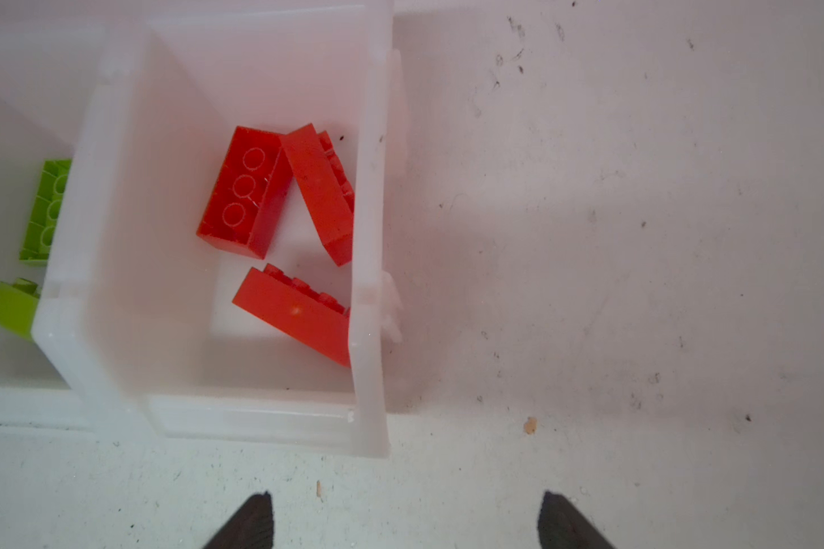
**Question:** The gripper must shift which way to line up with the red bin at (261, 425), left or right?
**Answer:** left

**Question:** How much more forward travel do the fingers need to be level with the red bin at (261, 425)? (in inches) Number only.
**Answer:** 2.4

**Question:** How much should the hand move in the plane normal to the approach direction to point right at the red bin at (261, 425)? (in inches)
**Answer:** 2.3 to the left, 1.2 down

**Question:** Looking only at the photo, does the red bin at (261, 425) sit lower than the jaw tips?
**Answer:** no

